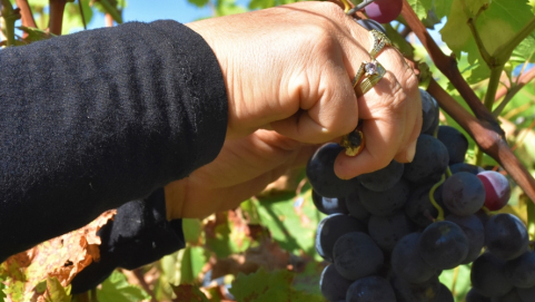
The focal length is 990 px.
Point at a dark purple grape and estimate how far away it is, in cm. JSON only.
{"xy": [327, 173], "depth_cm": 39.5}
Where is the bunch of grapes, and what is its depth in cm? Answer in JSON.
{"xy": [396, 257], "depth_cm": 39.3}
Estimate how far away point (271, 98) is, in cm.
35.3
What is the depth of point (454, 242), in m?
0.377
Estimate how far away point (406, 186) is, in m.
0.406
